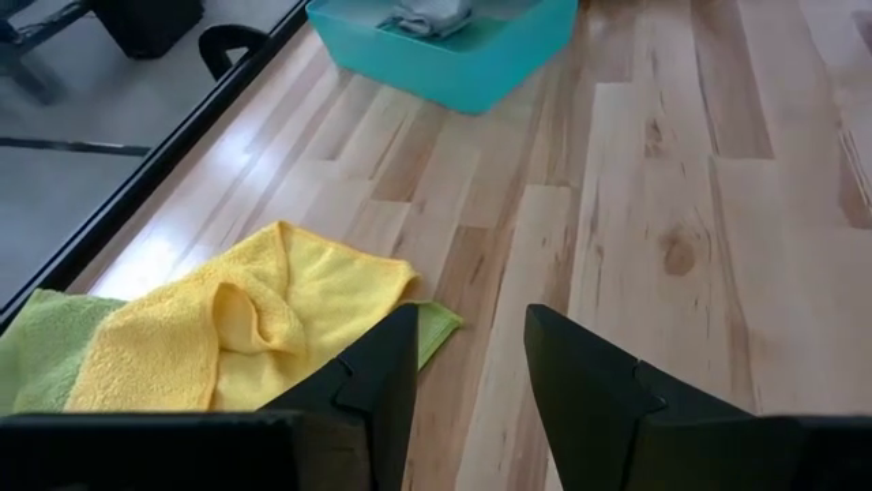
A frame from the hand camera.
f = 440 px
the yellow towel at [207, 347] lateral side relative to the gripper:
Left.
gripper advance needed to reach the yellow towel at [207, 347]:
140 mm.
